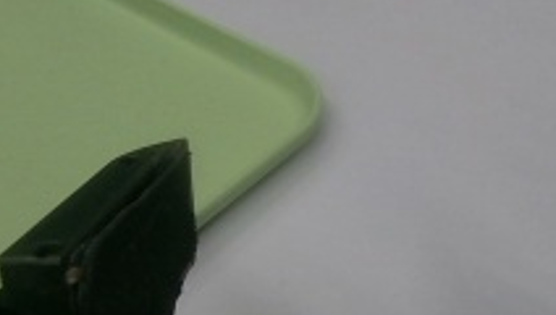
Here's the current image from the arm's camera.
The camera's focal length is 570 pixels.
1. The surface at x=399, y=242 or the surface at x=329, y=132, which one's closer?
The surface at x=399, y=242
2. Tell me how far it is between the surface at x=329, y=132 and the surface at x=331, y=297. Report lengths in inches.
3.1 inches
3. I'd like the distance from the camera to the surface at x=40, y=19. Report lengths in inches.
12.0 inches
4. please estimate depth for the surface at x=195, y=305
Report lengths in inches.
7.2 inches
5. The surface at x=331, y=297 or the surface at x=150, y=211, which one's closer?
The surface at x=150, y=211
